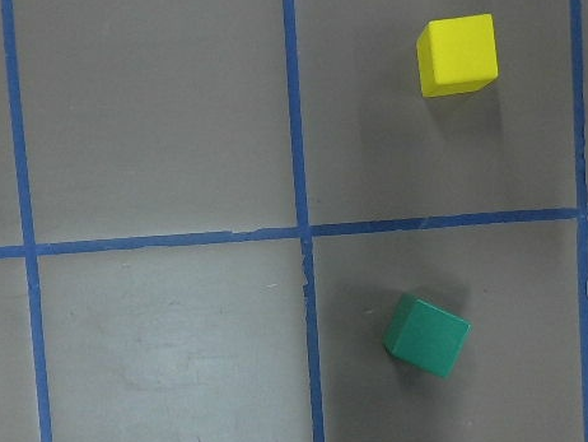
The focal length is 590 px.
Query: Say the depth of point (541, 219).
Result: 51.5 centimeters.
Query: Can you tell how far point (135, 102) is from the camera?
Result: 50.9 centimeters.
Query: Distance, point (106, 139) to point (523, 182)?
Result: 36.1 centimeters.
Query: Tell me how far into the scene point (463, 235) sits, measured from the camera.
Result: 51.4 centimeters.
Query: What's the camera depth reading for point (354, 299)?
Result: 51.2 centimeters.
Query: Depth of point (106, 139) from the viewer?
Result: 50.9 centimeters.
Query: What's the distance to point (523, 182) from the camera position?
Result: 51.5 centimeters.
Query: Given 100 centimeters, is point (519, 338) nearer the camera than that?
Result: Yes.
